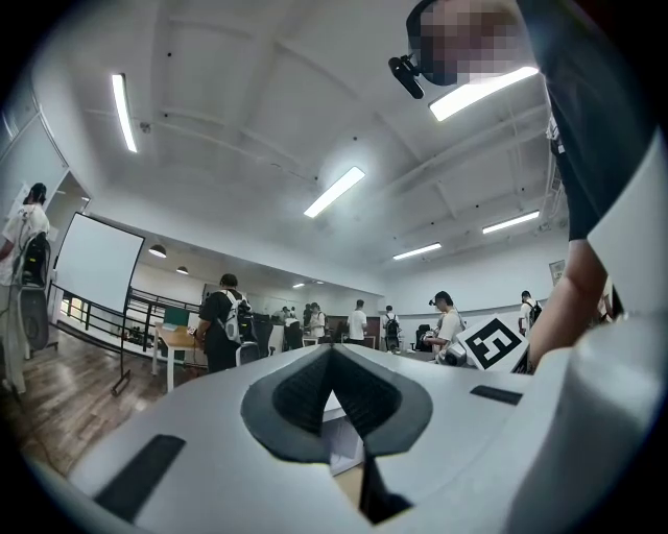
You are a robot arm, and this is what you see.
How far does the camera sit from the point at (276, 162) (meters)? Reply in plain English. Somewhere near 2.54m.
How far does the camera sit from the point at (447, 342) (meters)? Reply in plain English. Somewhere near 1.44m.
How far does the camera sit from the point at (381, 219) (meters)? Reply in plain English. Somewhere near 3.69m.
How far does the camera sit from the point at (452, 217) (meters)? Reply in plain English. Somewhere near 3.15m.
